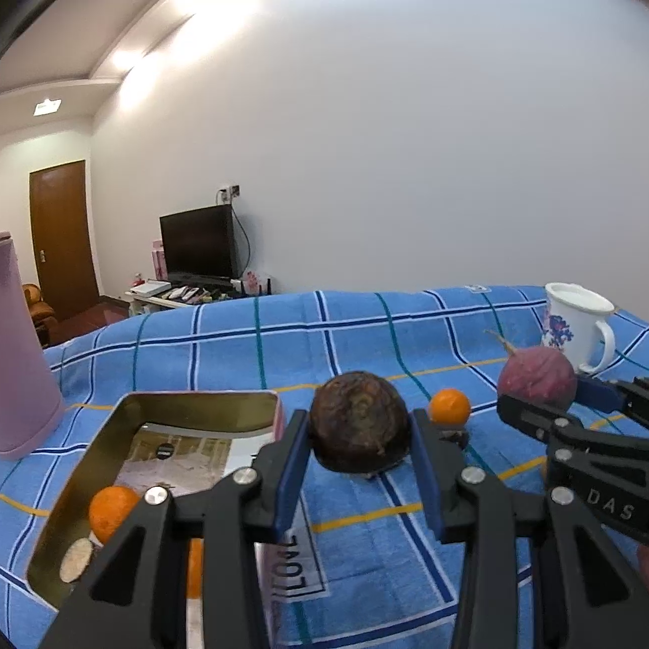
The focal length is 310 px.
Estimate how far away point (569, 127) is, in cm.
76.3
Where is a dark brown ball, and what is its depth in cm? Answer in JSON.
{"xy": [358, 413], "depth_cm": 10.7}
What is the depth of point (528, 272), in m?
1.106
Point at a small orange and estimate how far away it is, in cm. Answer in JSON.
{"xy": [450, 406], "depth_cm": 23.6}
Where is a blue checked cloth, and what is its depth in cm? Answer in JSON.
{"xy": [378, 582], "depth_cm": 13.0}
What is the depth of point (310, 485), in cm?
19.9
